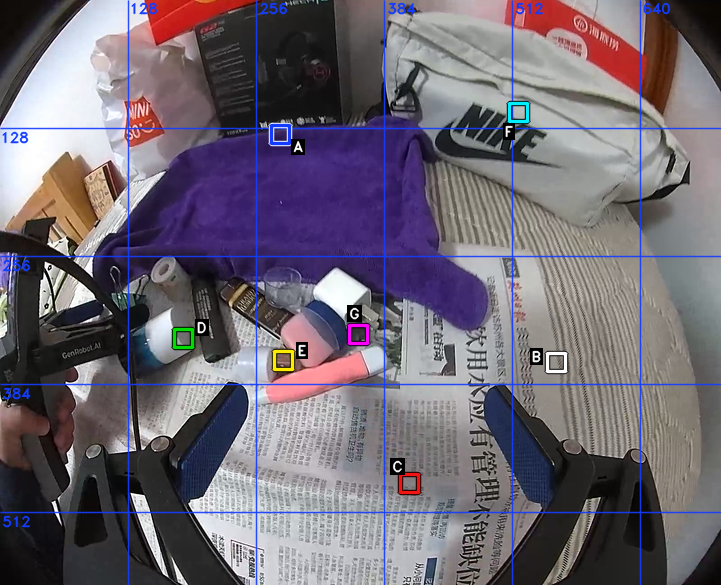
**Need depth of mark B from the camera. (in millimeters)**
164 mm.

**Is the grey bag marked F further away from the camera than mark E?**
Yep

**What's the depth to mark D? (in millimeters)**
I'd say 168 mm.

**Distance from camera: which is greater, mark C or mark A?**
I think mark A.

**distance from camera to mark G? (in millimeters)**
About 188 mm from the camera.

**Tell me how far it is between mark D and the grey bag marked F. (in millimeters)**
About 353 mm.

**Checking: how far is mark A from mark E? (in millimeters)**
About 288 mm apart.

